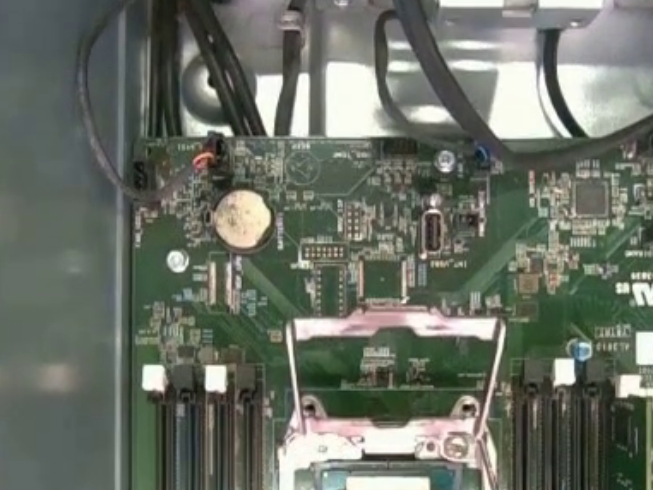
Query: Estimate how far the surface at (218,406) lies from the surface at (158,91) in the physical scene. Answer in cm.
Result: About 12.1 cm apart.
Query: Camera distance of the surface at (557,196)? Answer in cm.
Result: The surface at (557,196) sits about 24.0 cm away.
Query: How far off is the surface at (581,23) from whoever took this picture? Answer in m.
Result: Looks like 0.171 m.
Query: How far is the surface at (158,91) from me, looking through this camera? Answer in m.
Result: Its depth is about 0.266 m.
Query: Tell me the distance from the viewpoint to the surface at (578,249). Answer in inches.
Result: About 9.4 in.
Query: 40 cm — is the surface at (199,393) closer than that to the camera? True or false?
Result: true
